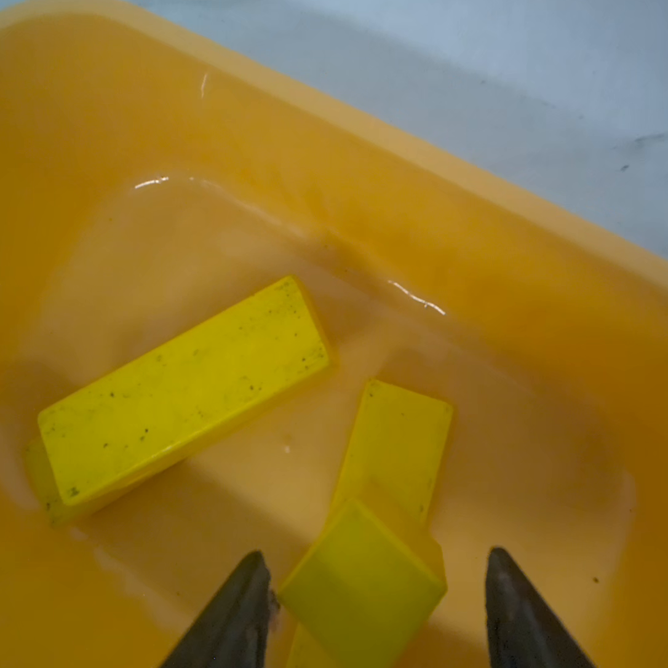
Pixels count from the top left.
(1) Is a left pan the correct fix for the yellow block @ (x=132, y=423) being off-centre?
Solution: yes
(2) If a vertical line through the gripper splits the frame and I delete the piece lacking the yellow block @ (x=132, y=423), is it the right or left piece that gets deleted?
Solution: right
